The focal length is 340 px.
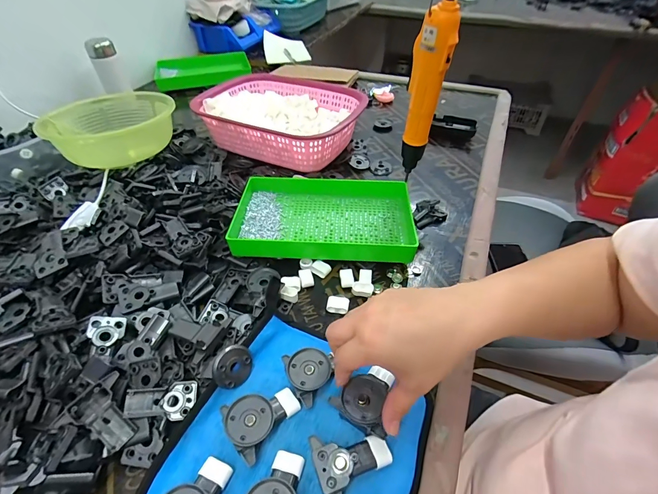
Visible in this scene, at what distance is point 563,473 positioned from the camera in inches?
9.00

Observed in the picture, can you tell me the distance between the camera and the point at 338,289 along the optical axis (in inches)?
17.34

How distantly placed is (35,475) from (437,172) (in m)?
0.63

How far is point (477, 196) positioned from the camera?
55.1cm

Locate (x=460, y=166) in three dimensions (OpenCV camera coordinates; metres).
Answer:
(0.239, -0.145, 0.624)

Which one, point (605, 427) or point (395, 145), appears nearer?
point (605, 427)

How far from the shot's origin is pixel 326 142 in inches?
22.65

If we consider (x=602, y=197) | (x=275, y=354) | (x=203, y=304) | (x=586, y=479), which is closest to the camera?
(x=586, y=479)

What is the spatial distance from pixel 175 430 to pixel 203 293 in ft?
0.50

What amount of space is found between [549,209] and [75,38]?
1.64 metres

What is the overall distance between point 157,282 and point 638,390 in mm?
448

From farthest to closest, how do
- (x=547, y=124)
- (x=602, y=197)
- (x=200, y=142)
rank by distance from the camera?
1. (x=547, y=124)
2. (x=602, y=197)
3. (x=200, y=142)

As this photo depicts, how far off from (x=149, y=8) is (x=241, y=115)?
842mm

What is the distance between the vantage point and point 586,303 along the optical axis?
12.16 inches

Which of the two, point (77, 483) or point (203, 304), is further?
point (203, 304)

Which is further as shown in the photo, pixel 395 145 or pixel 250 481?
pixel 395 145

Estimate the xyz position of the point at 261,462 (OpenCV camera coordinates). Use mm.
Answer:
(-59, 190, 304)

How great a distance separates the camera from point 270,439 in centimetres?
31.6

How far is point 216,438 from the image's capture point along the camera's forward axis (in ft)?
1.03

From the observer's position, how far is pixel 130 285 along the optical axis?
0.39 metres

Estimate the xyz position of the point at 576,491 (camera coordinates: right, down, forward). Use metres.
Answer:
(0.152, 0.150, 0.211)

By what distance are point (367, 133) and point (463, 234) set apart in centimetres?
32.4

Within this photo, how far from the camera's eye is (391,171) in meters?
0.62
